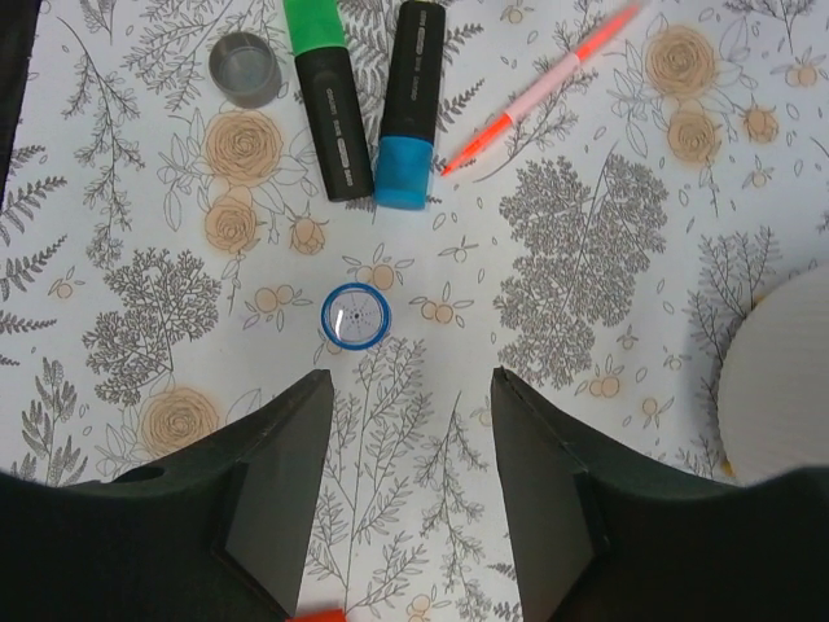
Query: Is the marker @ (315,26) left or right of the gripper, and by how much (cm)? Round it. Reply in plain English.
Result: Estimate: 5cm left.
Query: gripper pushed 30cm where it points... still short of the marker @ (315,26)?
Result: no
